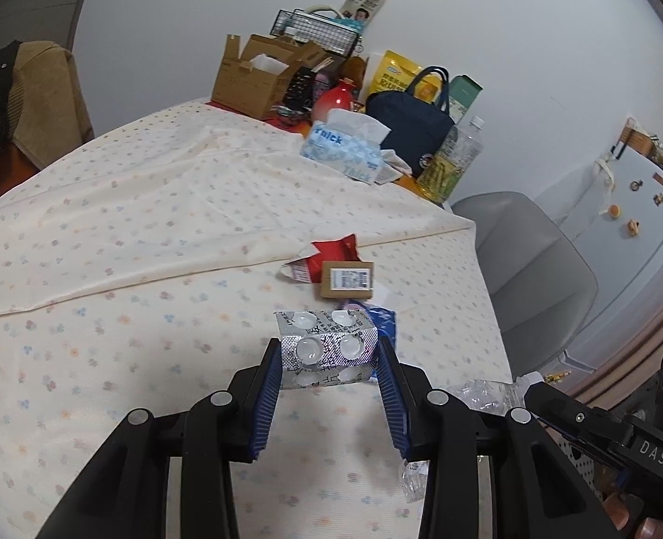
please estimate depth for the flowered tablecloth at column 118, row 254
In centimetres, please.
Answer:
19.8 centimetres
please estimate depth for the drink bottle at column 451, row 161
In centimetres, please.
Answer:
58.2 centimetres
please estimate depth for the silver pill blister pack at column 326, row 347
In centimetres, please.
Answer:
11.2 centimetres
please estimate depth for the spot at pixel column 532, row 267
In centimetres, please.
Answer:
60.4 centimetres
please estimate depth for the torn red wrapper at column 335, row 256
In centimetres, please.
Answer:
28.2 centimetres
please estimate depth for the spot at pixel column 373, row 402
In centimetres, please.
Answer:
21.6 centimetres
